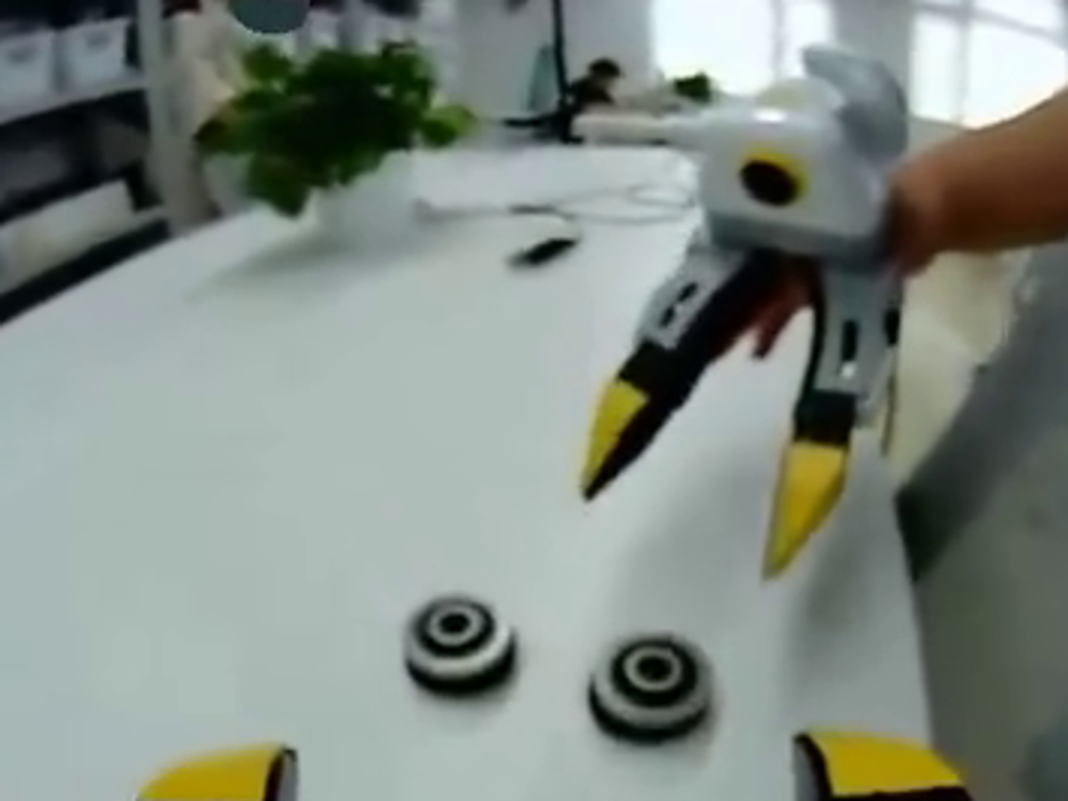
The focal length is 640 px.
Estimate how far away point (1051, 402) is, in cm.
23.4
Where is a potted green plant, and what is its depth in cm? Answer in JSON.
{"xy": [320, 127], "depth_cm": 69.5}
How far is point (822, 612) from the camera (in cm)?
25.3
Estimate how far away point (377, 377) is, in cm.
47.1
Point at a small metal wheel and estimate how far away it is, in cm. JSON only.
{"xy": [458, 648], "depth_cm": 22.7}
